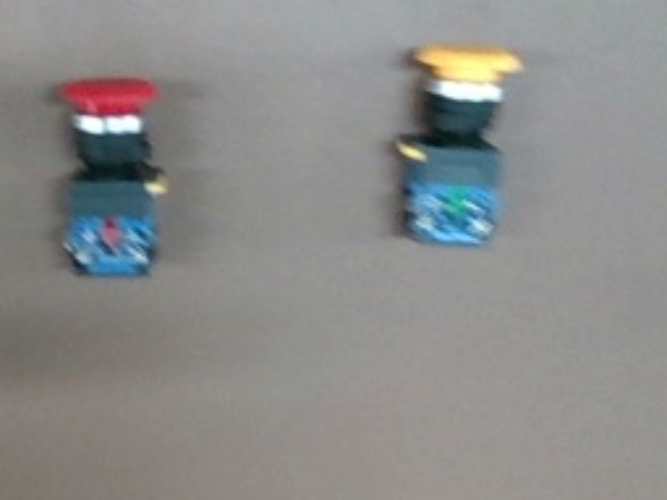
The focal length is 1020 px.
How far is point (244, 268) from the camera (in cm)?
44.2
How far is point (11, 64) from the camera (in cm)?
41.6
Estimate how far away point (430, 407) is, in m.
0.461
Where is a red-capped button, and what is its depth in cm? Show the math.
Position in the image: (108, 95)
Opposite edges: (64, 96), (155, 96)
Apparent size = 155 - 64 = 91 px
Actual size ~ 3.6 cm
Distance = focal length * actual size / apparent size = 1020 * 3.6 / 91 = 40.4 cm
